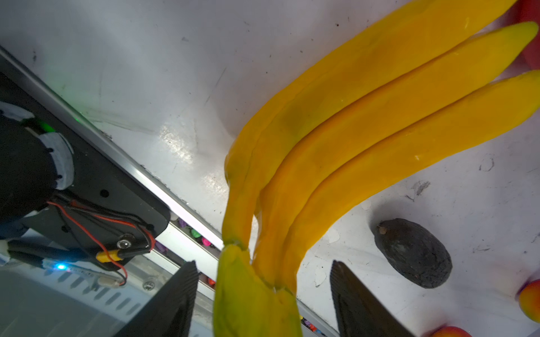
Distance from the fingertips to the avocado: 0.164 metres.
